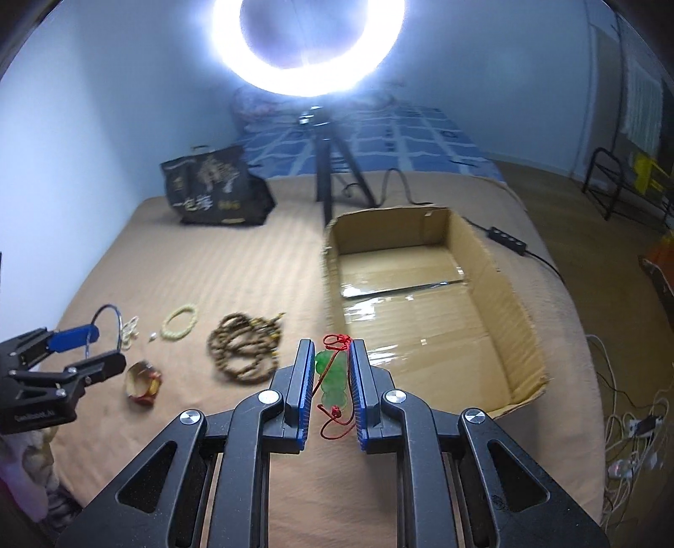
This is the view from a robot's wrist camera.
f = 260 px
What's the depth of the spot at pixel (394,64) in this frame?
757 mm.
For this image, determine the depth of the spot at pixel (155,327).
313 mm.
am i right that the spot at pixel (226,327) is further from camera than the spot at pixel (274,243)
True or false?
False.
Now find how far the spot at pixel (155,327) is from the spot at pixel (274,243).
229 mm.
distance from camera to the spot at pixel (290,119)?
977 mm.
